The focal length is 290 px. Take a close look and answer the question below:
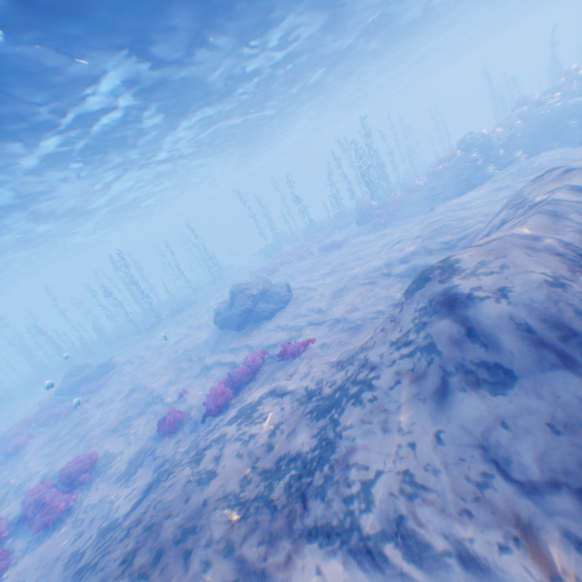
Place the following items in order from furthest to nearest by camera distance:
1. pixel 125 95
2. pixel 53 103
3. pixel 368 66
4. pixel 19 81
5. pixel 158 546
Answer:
pixel 368 66 → pixel 125 95 → pixel 53 103 → pixel 19 81 → pixel 158 546

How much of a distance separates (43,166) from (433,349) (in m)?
20.9

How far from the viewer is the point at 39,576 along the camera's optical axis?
7324mm

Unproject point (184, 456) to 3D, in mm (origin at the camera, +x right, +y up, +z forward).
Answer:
(-2833, -4376, 7715)

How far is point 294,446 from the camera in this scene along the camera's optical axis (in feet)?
17.1

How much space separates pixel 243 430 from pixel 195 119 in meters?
20.8

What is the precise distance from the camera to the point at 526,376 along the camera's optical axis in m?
3.67

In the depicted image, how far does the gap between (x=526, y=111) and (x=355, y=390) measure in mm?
28390

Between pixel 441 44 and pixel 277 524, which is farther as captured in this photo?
pixel 441 44

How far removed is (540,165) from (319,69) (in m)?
16.9

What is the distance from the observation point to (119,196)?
95.8ft

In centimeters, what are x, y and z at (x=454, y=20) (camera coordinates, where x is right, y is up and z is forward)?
(1566, 2596, 2792)

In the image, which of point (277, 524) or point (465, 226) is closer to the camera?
point (277, 524)

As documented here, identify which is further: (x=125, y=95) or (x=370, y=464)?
(x=125, y=95)

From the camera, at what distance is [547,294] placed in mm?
3916

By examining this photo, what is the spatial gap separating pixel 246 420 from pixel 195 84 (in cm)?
1688

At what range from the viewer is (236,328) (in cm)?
1664

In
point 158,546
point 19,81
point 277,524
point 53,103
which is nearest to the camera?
point 277,524

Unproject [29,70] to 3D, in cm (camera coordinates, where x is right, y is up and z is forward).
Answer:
(-847, 715, 943)

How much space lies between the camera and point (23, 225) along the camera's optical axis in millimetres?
23156

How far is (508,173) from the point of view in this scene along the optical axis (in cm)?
1609

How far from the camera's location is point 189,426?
34.4 feet

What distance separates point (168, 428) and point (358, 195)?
47398mm
